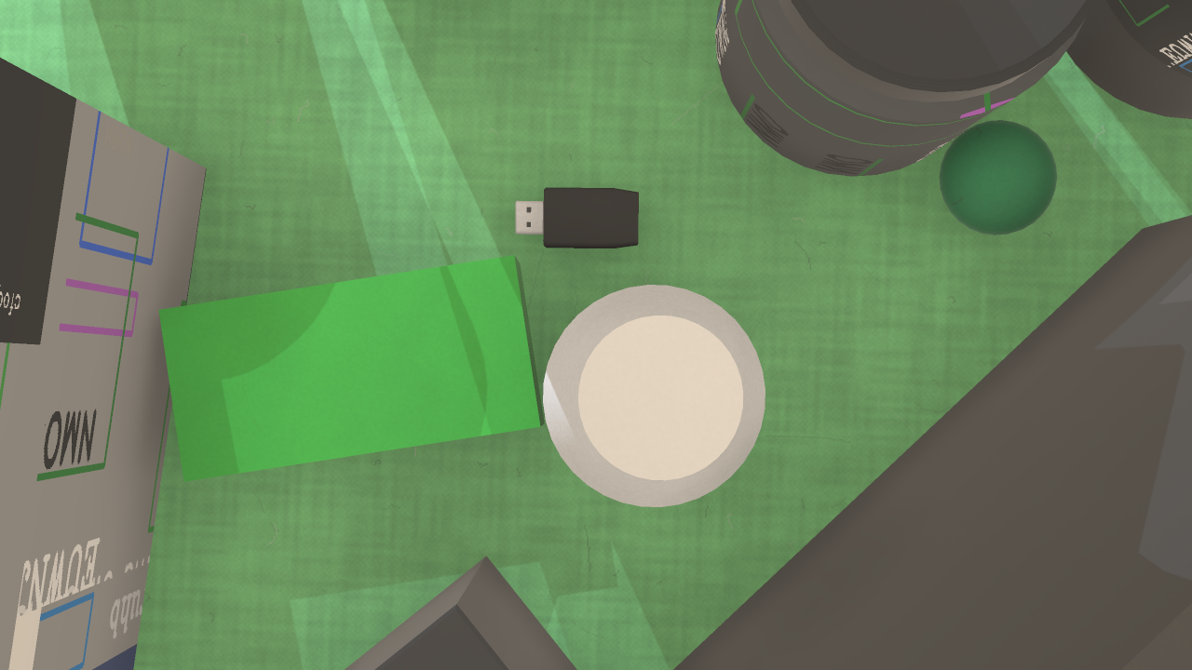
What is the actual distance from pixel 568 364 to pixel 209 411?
0.103 meters

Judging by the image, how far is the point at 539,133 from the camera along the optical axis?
412 millimetres

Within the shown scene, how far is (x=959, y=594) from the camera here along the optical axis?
0.877ft

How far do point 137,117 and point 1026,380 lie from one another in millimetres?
225

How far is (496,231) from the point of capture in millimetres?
412

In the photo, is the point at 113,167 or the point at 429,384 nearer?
the point at 113,167

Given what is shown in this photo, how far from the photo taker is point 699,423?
0.980 ft

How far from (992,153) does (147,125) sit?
207 millimetres

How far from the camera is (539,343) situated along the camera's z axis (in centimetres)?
41.1

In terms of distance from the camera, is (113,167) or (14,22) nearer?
(113,167)

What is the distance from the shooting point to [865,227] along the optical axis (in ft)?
1.350

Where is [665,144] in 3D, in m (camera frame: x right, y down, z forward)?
(0.017, -0.048, 0.412)

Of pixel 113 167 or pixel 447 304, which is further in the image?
pixel 447 304

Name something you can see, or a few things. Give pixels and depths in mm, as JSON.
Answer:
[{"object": "plug", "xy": [581, 218], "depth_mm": 404}, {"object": "block", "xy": [351, 368], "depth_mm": 382}]

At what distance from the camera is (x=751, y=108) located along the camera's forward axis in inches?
15.21

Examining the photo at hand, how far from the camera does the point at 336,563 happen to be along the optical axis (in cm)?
40.9

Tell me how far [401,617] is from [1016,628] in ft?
0.689

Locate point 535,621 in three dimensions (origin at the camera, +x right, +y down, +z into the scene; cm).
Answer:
(-1.5, 7.0, 40.2)
